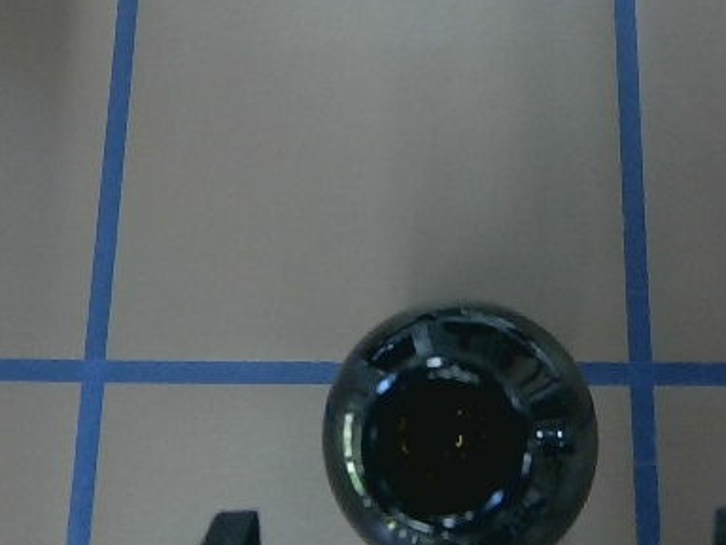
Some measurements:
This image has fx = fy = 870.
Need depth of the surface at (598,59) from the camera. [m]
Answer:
Approximately 0.398 m.
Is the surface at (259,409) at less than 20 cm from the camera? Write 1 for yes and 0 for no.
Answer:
0
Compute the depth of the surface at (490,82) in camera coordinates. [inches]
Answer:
Approximately 15.8 in.
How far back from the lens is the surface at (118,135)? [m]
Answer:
Approximately 0.418 m.
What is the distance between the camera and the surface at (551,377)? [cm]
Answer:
Approximately 21.8 cm.
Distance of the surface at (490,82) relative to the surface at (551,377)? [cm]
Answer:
Approximately 21.8 cm.
